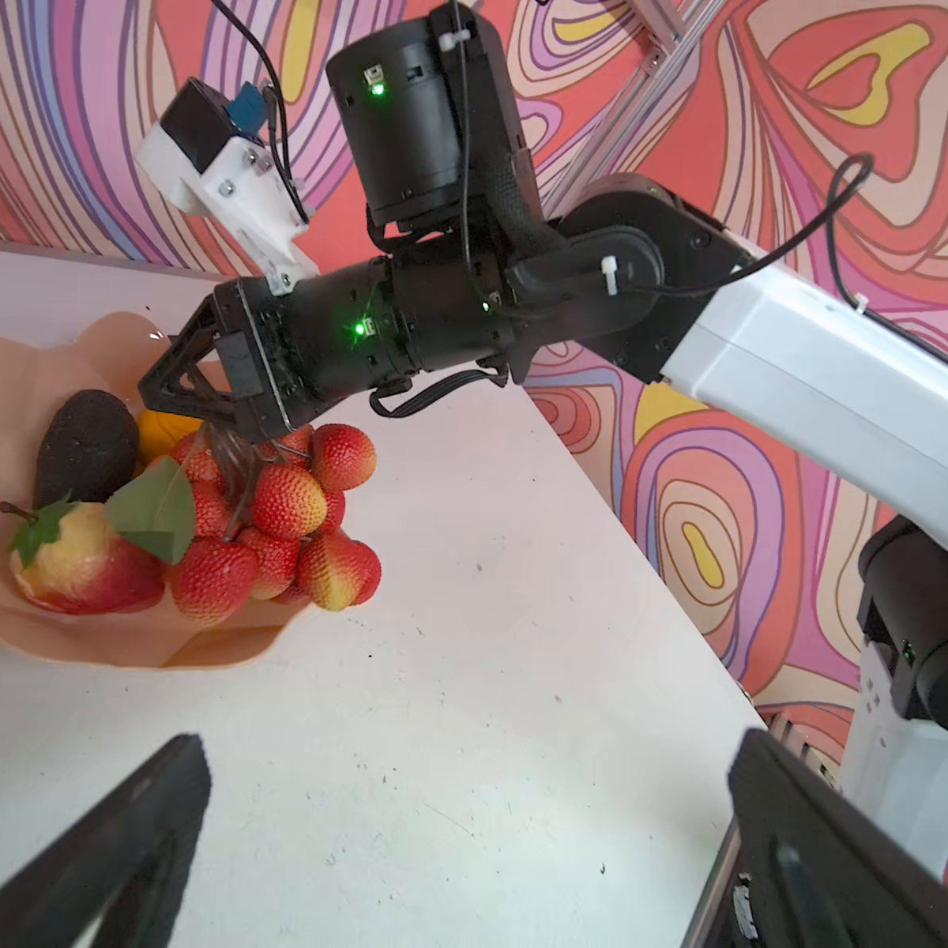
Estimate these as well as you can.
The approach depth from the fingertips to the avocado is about 23.1 cm.
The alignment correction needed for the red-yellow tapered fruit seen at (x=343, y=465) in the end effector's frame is 6.7 cm to the left and 5.6 cm down.
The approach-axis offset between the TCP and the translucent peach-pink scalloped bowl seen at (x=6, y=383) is 24.9 cm.
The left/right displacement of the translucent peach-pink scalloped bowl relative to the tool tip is 27.1 cm to the left.
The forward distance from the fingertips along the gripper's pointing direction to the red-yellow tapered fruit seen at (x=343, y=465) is 22.6 cm.
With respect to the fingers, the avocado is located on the left.
